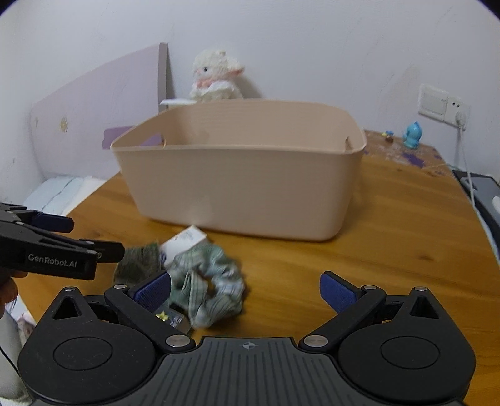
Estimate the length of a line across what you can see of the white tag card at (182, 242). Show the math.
Real size ≈ 5.3 cm
Edges: (163, 255), (202, 231)
Size in pixels = sqrt((202 - 163)^2 + (255 - 231)^2) = 46 px
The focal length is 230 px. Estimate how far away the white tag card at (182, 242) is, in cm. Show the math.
Distance from the camera = focal length * real size / size in pixels = 230 * 5.3 / 46 = 26.5 cm
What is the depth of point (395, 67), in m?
0.430
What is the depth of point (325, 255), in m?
0.248
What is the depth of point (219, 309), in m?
0.182
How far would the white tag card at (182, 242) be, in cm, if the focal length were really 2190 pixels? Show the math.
Distance from the camera = focal length * real size / size in pixels = 2190 * 5.3 / 46 = 252.3 cm
